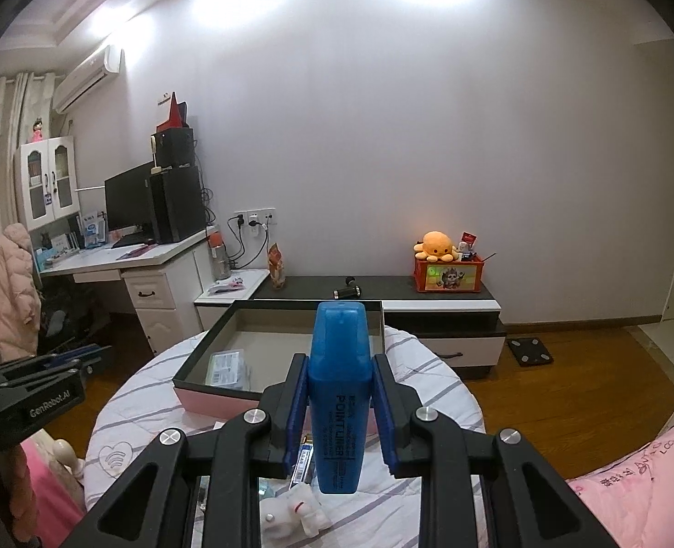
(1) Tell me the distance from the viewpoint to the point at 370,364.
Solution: 98 millimetres
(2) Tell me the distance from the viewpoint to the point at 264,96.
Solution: 1230 millimetres
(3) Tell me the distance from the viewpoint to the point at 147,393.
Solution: 348 millimetres
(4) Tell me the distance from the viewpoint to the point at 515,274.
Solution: 1428 millimetres
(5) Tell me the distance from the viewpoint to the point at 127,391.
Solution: 344 millimetres
